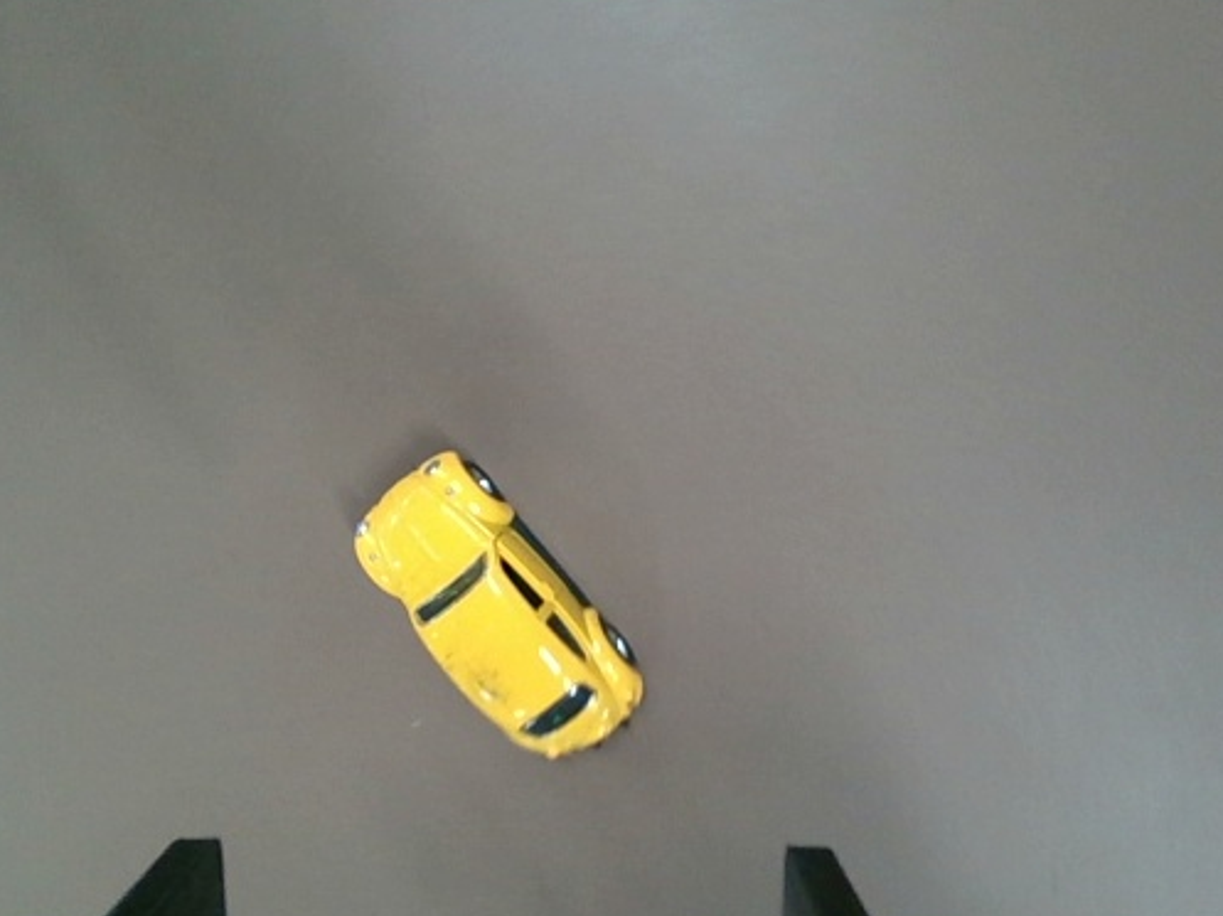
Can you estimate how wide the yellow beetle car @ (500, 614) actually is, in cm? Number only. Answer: 4.9
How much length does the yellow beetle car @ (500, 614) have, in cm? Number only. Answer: 10.2
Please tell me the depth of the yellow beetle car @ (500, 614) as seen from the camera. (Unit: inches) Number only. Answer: 11.3
